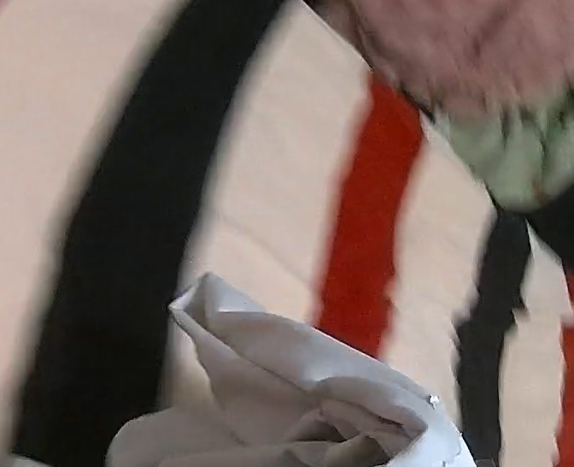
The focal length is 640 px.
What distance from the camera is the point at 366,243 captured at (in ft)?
1.73

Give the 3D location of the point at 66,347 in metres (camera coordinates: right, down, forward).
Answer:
(-0.111, 0.052, 0.299)

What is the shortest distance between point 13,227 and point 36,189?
28mm

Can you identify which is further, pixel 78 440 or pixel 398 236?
pixel 398 236

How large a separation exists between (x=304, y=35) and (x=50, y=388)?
0.40 metres

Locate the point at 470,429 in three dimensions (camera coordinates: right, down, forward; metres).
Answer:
(0.163, 0.177, 0.539)

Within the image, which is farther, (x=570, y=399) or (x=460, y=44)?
(x=460, y=44)

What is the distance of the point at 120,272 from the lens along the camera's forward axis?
34.1 cm

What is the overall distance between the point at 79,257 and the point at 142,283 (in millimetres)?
39

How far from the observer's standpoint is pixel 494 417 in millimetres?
574

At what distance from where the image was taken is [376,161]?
0.58 meters

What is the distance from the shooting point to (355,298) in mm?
491

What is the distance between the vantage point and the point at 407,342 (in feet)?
1.70

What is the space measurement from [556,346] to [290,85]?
0.44 meters

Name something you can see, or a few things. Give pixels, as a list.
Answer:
- white garment [298, 397]

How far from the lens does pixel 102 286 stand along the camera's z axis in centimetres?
32.9

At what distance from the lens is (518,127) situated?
130.0 cm

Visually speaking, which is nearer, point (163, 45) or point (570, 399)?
point (163, 45)
